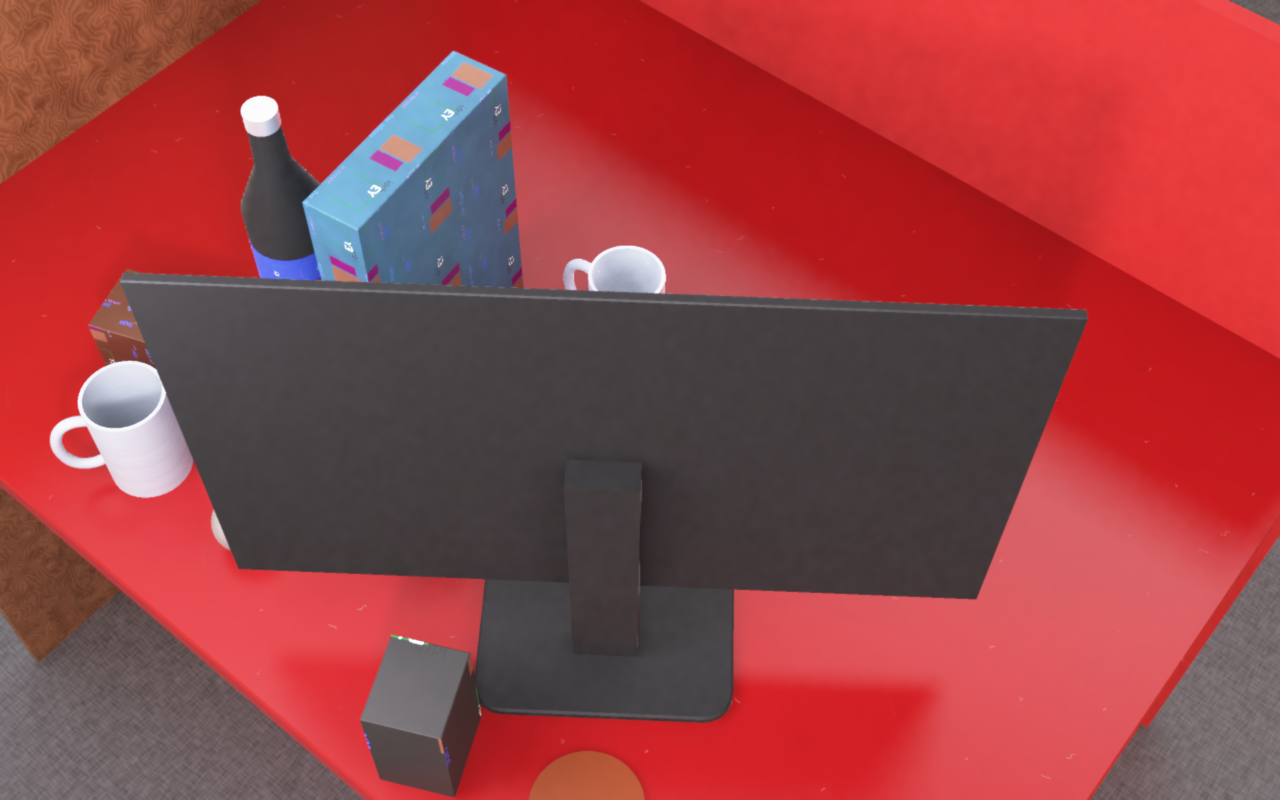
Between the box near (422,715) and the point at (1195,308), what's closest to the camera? the box near (422,715)
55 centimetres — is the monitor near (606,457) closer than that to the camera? no
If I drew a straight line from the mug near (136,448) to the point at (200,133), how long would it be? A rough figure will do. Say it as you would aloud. forty-seven centimetres
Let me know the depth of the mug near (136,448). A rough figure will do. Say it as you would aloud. one hundred thirty-eight centimetres
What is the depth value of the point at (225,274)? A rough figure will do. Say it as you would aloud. one hundred sixty centimetres
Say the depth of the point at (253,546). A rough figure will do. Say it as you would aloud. one hundred twenty-seven centimetres
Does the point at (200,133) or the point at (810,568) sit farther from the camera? the point at (200,133)
